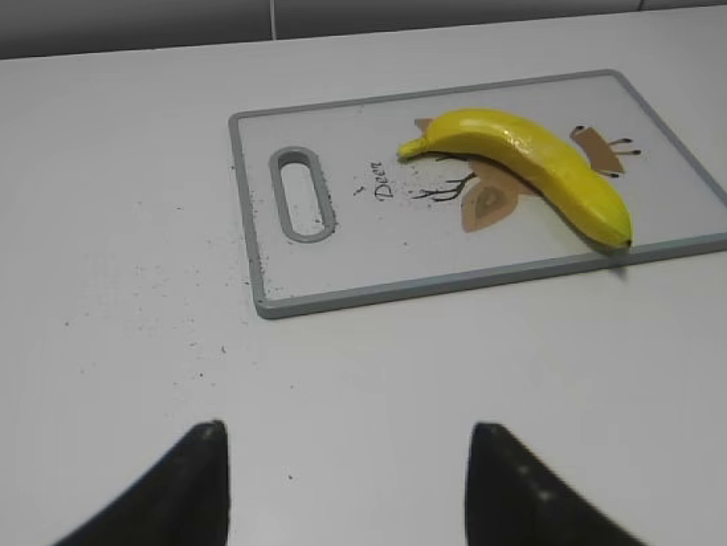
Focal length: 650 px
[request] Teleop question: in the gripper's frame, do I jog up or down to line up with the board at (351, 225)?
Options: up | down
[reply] down
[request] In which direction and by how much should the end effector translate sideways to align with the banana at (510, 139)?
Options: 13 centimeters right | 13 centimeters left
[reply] 13 centimeters right
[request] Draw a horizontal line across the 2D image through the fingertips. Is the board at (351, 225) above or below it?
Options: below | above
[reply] above
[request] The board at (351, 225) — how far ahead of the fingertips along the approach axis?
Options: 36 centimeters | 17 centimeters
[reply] 36 centimeters
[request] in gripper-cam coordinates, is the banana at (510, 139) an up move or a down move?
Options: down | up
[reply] up
